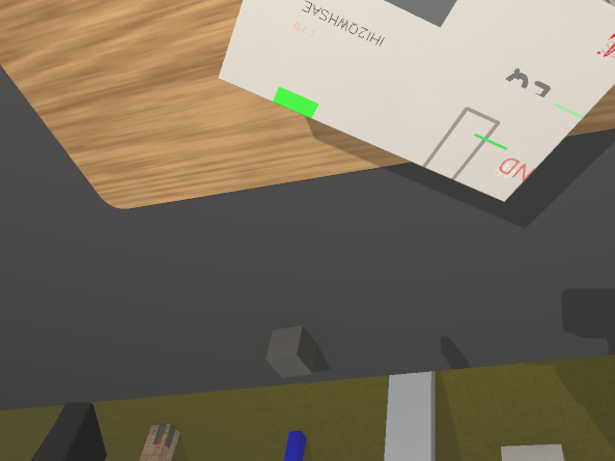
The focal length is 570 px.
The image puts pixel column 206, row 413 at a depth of 91.2 inches.
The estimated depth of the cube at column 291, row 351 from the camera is 18.3 inches.
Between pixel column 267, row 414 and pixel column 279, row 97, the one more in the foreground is pixel column 279, row 97.
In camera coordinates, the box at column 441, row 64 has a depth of 8.4 inches.
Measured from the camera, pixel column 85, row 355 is 22.7 inches away.
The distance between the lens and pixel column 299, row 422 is 88.3 inches.
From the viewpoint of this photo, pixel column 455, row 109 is 8.9 inches away.
